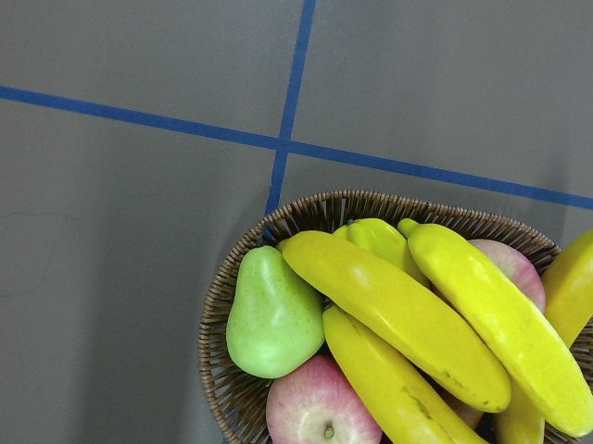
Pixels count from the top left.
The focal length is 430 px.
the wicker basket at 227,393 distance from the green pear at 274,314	9cm.
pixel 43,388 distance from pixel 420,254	32cm.
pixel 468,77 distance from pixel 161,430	40cm.
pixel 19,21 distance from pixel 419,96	34cm.
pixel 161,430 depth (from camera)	35cm.
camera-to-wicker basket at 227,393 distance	32cm.
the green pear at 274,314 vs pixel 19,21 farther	Pixel 19,21.
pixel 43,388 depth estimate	35cm.
